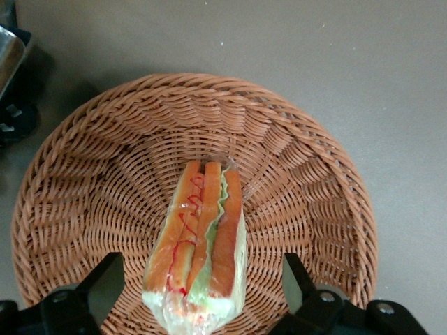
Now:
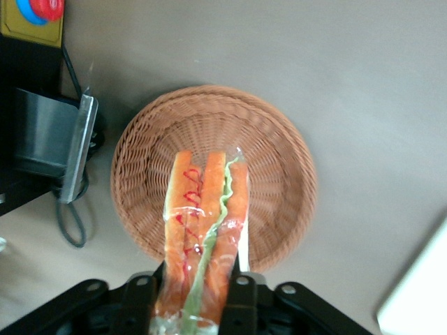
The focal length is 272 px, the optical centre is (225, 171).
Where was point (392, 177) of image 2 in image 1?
out of view
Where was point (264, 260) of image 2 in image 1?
out of view
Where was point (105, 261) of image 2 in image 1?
out of view
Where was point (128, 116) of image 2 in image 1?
[86, 99]
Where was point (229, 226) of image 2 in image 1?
moved
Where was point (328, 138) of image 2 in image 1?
[389, 212]
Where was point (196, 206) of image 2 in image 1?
moved
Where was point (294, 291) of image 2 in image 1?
on the gripper
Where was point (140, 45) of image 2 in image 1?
out of view
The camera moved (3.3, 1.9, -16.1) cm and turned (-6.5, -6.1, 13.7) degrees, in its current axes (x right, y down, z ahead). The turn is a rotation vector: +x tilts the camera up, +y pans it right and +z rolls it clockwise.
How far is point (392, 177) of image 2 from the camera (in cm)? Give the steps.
In image 1: out of view, so can't triangulate
Estimated depth ≈ 41.2 cm
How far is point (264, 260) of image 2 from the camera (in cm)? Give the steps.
In image 1: out of view, so can't triangulate
Estimated depth ≈ 41.4 cm
